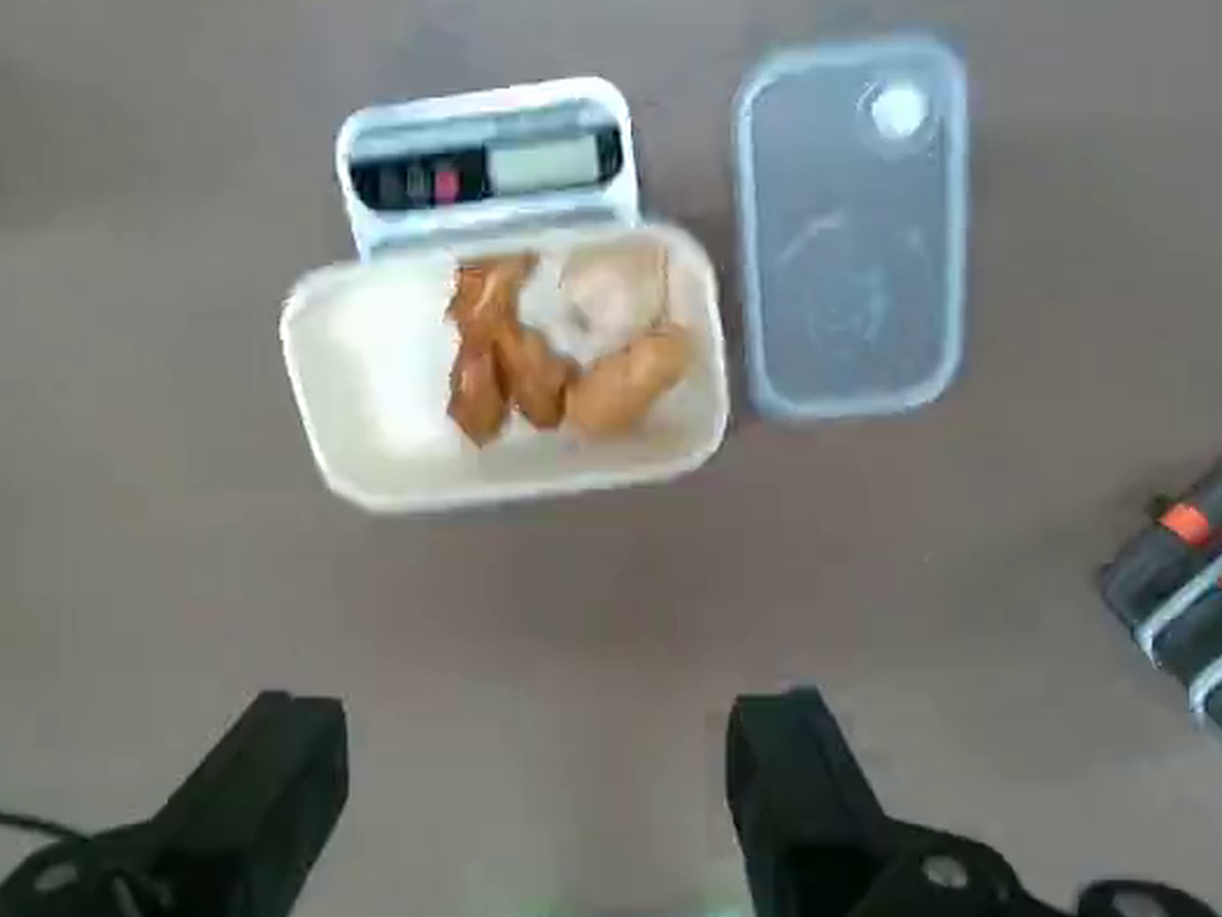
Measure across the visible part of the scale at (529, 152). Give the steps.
Physical size ≈ 14.9 cm
Edges: (340, 185), (631, 147)
Apparent size = √((631 − 340)² + (185 − 147)²) = 293 px
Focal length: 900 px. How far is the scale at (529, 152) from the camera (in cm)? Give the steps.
Distance = focal length × physical size / apparent size = 900 × 14.9 / 293 = 45.8 cm
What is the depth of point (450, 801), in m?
0.633
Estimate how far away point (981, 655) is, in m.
0.562
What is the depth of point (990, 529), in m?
0.529
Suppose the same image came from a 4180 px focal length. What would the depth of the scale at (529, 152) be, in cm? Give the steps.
Distance = focal length × physical size / apparent size = 4180 × 14.9 / 293 = 212.6 cm
